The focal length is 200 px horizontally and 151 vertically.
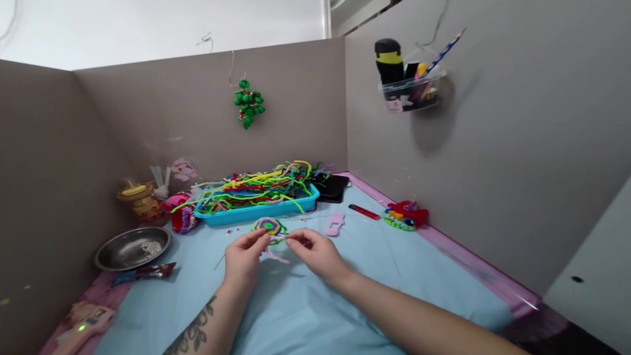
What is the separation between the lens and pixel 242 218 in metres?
0.556

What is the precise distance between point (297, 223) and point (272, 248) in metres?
0.107

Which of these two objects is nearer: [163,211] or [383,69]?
[383,69]

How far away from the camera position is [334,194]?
0.703 metres

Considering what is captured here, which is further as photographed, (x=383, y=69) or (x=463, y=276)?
(x=463, y=276)

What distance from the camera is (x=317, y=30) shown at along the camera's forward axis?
168.0cm

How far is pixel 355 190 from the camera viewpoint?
0.735m

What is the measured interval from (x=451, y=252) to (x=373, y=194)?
0.262 metres

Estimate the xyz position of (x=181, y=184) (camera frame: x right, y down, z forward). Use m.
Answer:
(-0.483, 0.039, 0.654)

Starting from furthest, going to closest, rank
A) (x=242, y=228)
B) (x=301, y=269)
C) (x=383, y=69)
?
(x=242, y=228) > (x=301, y=269) > (x=383, y=69)

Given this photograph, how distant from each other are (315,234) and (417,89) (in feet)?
1.243

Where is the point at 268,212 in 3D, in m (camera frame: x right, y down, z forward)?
(-0.135, 0.131, 0.568)

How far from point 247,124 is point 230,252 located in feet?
1.492

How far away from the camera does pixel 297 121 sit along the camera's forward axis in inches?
30.89

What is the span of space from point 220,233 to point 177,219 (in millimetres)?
161

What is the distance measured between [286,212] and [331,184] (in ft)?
0.801

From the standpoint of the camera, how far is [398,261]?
468 mm

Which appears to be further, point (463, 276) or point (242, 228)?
point (242, 228)

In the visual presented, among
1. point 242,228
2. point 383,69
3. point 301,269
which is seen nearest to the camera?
point 383,69

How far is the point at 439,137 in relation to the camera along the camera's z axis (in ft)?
1.447

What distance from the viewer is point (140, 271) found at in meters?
0.390

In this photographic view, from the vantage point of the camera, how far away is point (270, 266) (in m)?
0.448

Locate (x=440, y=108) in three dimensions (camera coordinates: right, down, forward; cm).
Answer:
(22.2, -16.8, 40.7)
